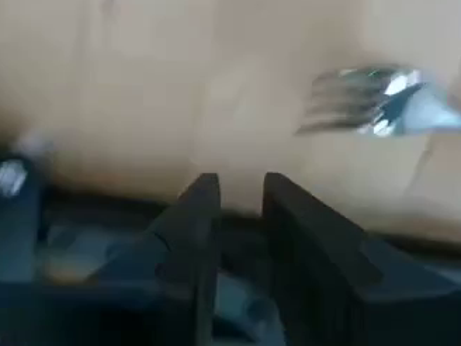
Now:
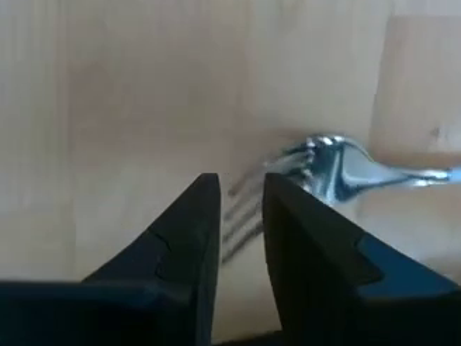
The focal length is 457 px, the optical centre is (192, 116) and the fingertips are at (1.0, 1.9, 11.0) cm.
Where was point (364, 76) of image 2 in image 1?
out of view
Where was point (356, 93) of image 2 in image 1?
[450, 43]
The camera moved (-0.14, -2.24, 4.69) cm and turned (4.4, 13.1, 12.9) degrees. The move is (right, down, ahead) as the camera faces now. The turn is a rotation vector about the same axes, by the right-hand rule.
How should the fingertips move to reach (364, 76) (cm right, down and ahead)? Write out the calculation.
Same point in image 1: out of view, so can't triangulate
Depth by eye: about 13.9 cm
Right of the camera = (x - centre x) * depth / focal length = (364 - 192) * 13.9 / 457 = 5.2 cm
Down from the camera = (y - centre y) * depth / focal length = (76 - 116) * 13.9 / 457 = -1.2 cm
Offset = (right, down, depth) - fingertips = (5.2, -1.2, 13.9) - (1.0, 1.9, 11.0) = (4.2, -3.1, 2.9) cm
Is that point where the fingertips would close? no
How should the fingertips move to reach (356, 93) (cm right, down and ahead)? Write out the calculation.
Same point in image 1: (450, 43)
Lens distortion: small
Corrected for the turn = (450, 43) rotated by (-4.4, -13.1, -12.9) degrees = (308, 44)
Disparity in y = 44 - 93 = -49 px
Pixels from centre = 44 - 116 = -72 px
Depth = (focal length * move down - pixels from centre * move ahead) / disparity = (457 * (-2.24) - (-72) * 4.69) / (-49) = (-1023.68 - (-337.68)) / (-49) = -686 / (-49) = 14.0 cm
Right of the camera = (x - centre x) * depth / focal length = (356 - 192) * 14.0 / 457 = 5.0 cm
Down from the camera = (y - centre y) * depth / focal length = (93 - 116) * 14.0 / 457 = -0.7 cm
Offset = (right, down, depth) - fingertips = (5.0, -0.7, 14.0) - (1.0, 1.9, 11.0) = (4.0, -2.6, 3.0) cm
Is that point where the fingertips would close? no
